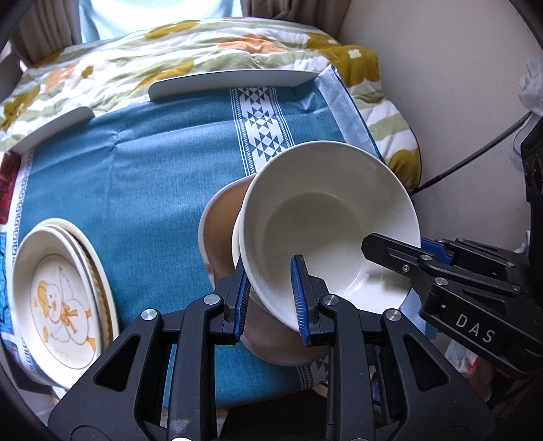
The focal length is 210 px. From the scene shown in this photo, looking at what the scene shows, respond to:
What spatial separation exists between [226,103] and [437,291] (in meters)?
0.276

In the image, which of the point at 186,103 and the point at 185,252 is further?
the point at 186,103

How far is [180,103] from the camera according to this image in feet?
0.740

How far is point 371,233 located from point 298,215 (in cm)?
4.8

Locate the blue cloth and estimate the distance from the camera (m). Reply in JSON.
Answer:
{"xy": [135, 169], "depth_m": 0.186}

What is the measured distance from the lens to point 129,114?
0.677 ft

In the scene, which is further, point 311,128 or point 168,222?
point 311,128

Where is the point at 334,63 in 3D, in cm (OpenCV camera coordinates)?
(21.1, -48.3, 55.6)

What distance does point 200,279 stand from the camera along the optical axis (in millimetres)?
159

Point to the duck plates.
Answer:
(61, 305)

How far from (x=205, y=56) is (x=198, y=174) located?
0.580 m

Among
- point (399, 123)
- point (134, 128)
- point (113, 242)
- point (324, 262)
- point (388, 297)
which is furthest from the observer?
point (399, 123)

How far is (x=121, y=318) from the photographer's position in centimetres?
12.9

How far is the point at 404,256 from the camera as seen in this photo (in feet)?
0.313

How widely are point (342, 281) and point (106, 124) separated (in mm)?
320

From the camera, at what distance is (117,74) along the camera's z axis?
18.01 inches

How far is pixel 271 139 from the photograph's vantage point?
0.230m

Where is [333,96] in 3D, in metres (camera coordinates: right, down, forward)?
(0.079, -0.142, 0.230)

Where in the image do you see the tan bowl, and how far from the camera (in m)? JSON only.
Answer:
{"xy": [220, 230], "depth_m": 0.125}

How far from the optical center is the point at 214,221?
0.411 feet

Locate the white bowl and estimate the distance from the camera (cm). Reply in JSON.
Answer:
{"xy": [325, 230], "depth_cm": 13.4}
